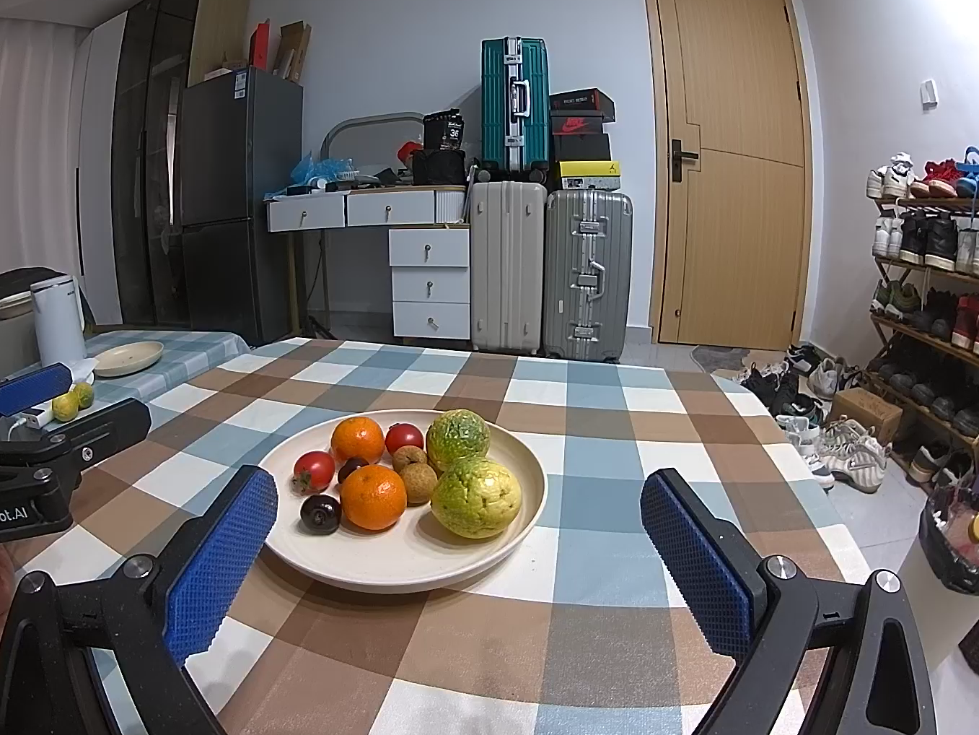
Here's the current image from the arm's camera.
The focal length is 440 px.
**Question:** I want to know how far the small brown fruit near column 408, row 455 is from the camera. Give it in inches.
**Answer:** It's roughly 12.0 inches from the lens.

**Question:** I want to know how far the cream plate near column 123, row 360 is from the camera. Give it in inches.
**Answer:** It's roughly 30.3 inches from the lens.

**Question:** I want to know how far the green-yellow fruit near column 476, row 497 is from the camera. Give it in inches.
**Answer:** It's roughly 9.2 inches from the lens.

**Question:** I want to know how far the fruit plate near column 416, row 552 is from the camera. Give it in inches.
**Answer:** It's roughly 9.5 inches from the lens.

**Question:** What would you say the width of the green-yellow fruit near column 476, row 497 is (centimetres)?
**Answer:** Just about 4.7 centimetres.

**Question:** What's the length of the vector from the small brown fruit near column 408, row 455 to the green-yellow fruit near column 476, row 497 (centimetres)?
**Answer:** It comes to 8.5 centimetres.

